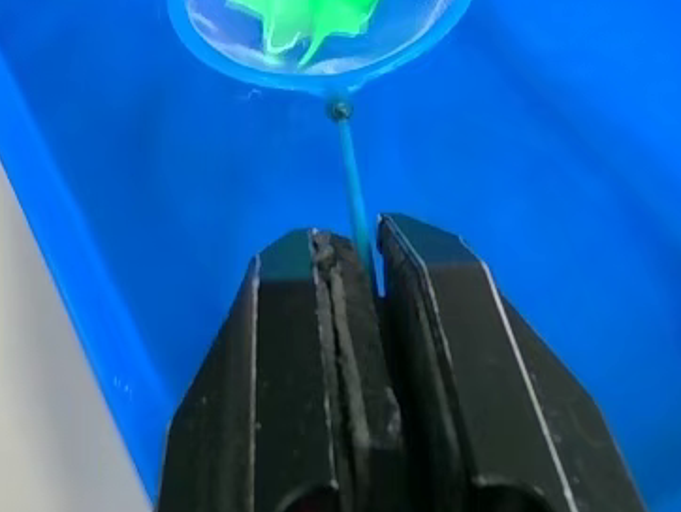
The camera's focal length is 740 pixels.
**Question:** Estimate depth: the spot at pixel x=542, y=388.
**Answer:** 65 mm.

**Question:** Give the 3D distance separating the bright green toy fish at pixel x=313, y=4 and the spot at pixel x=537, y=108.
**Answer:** 106 mm.

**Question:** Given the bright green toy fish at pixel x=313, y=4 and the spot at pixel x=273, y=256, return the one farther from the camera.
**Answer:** The bright green toy fish at pixel x=313, y=4.

